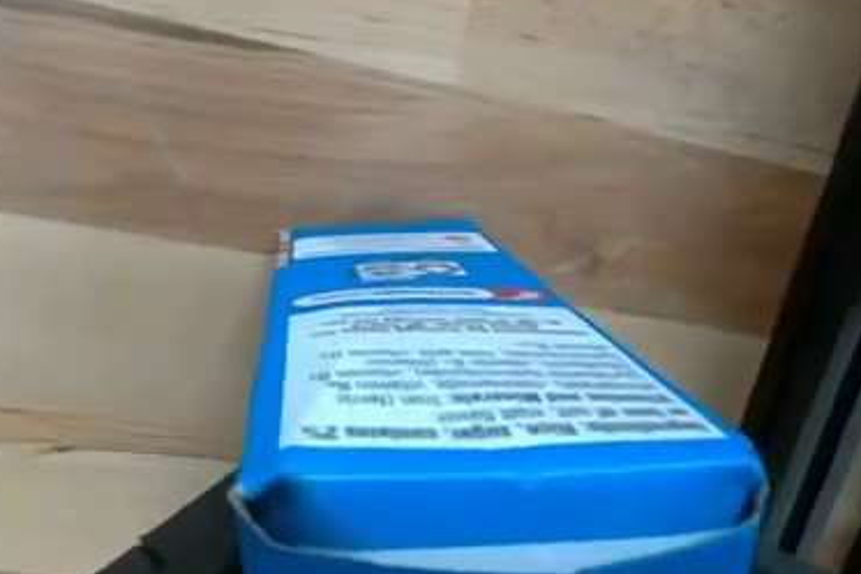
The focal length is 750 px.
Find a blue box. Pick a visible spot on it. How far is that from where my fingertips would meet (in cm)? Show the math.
Where the fingertips would meet: at (436, 481), depth ≈ 10.9 cm
Blue box: at (495, 499), depth ≈ 5.6 cm
Ahead = object depth − fingertip depth = 5.6 − 10.9 = -5.3 cm
Right of the fingertips ≈ -0.1 cm
Down from the fingertips ≈ -0.8 cm
Straight-line distance = √(ahead² + right² + down²) = √((-5.3)² + (-0.1)² + (-0.8)²) = 5.4 cm
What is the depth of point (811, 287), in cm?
19.4
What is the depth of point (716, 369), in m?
0.20
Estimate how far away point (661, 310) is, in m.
0.19
